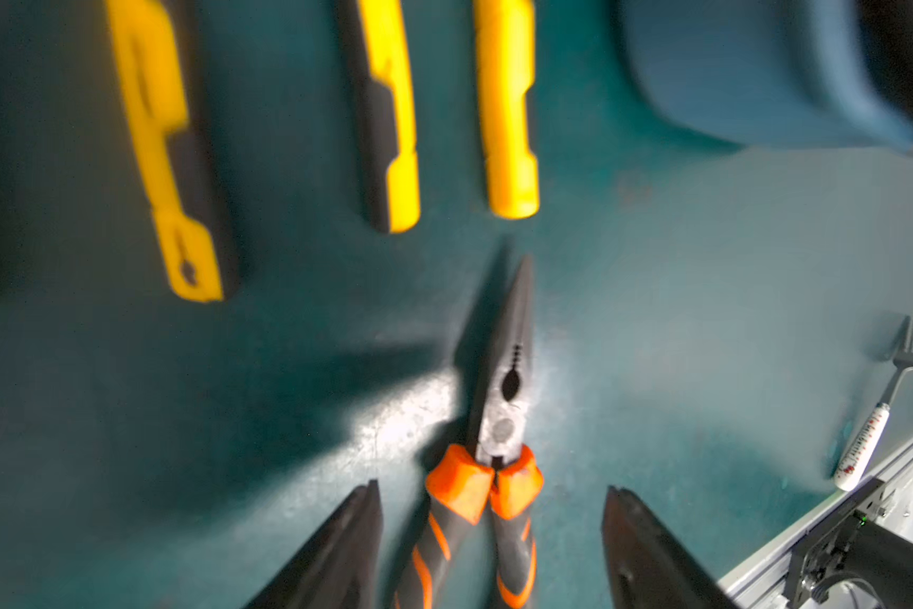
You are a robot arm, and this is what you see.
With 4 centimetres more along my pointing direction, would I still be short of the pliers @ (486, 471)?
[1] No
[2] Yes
1
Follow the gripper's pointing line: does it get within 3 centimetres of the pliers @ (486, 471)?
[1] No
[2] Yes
2
